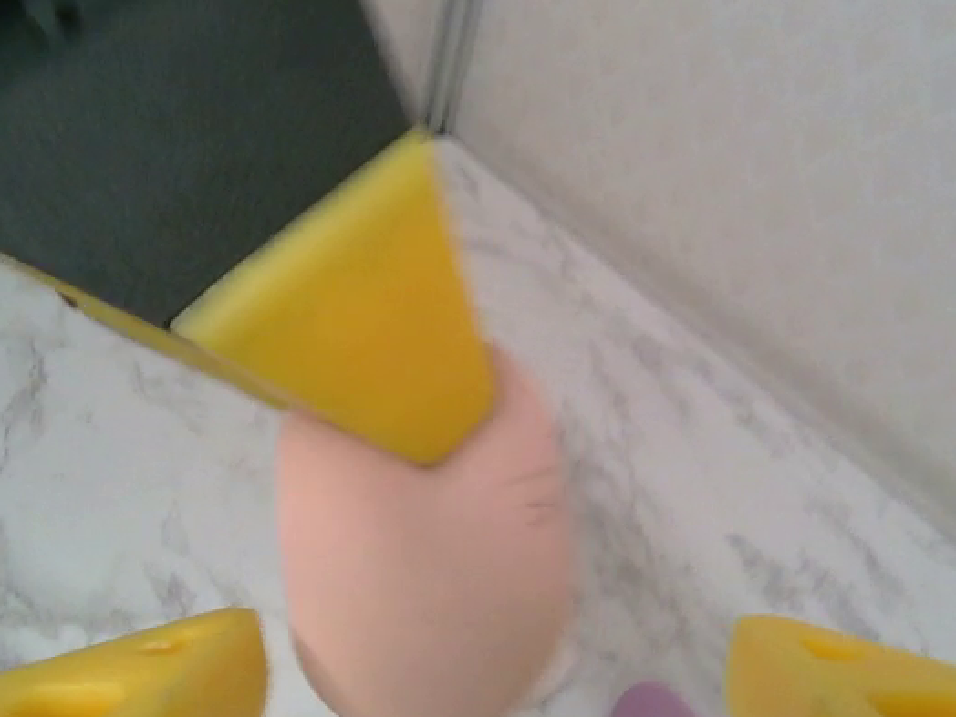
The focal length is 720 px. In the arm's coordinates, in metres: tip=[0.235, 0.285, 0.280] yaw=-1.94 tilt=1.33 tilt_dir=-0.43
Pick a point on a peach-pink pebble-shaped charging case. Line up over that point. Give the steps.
Peach-pink pebble-shaped charging case: pixel (429, 575)
Going straight down, the gripper lands at: (488, 658)
Offset right in the image ≈ -0.009 m
Offset up in the image ≈ 0.007 m
Image right, in the arm's axes = (cos(yaw), sin(yaw)) = (cos(-1.94), sin(-1.94)) = (-0.361, -0.933)
Image up, in the arm's axes = (-sin(yaw), cos(yaw)) = (0.933, -0.361)
Move = offset right × image right + offset up × image up = -0.009 × (-0.361, -0.933) + 0.007 × (0.933, -0.361) = (0.010, 0.006) m
New position = tip + move = (0.235, 0.285) + (0.010, 0.006) = (0.245, 0.291) m
Distance to move = √(0.010² + 0.006²) = 0.012 m
Lined up before the move (within 0.02 m)? 0.012 < 0.02, so yes
